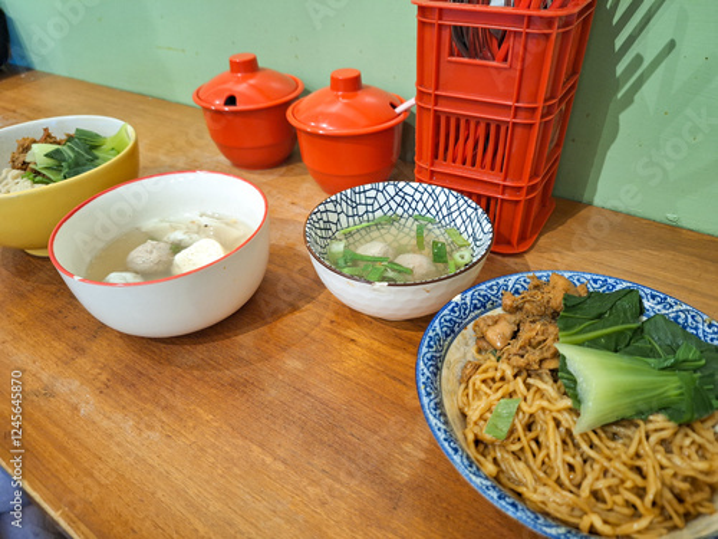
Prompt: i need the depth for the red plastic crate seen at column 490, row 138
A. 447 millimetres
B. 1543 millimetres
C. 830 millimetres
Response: A

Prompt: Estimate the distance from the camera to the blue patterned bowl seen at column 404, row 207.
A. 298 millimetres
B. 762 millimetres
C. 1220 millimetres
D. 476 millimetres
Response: D

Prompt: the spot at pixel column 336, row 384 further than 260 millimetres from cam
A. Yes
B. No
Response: A

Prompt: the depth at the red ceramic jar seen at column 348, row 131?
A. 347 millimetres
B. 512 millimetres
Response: B

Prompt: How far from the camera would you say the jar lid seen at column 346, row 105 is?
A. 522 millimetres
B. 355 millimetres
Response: A

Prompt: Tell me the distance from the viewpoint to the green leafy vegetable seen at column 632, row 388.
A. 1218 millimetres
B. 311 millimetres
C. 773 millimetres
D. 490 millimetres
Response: B

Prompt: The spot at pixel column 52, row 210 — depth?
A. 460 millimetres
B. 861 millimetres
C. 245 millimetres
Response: A

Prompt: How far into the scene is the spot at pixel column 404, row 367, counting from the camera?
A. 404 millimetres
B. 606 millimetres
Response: A

